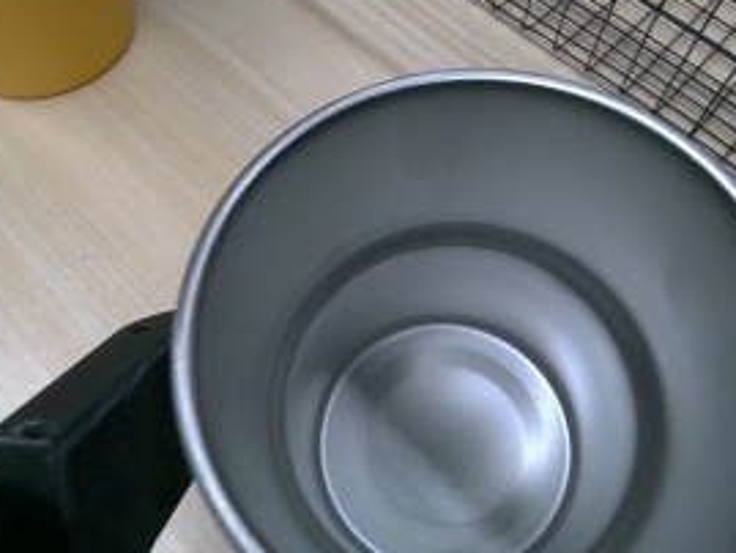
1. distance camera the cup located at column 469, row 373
Around 0.124 metres.
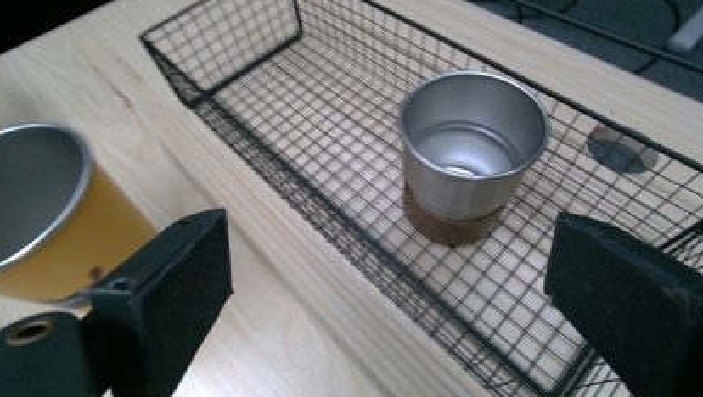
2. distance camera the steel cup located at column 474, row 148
Around 0.247 metres.
